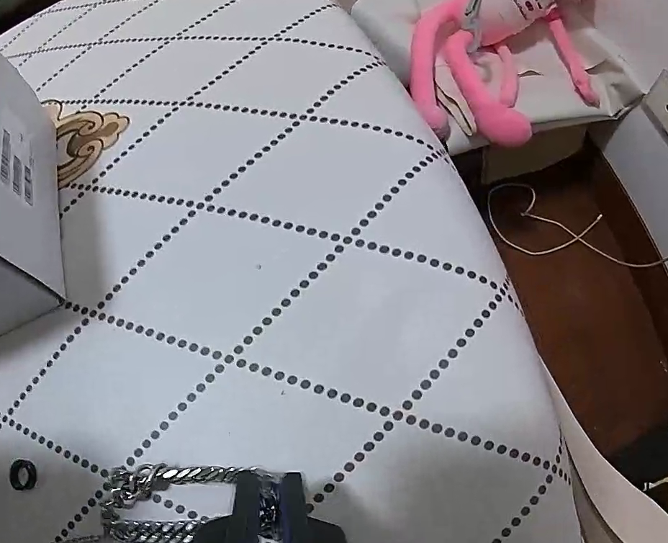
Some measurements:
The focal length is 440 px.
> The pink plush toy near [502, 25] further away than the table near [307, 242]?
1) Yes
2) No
1
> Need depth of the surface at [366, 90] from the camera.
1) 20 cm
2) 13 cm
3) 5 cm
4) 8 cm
1
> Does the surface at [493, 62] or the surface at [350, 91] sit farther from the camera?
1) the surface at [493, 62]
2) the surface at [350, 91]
1
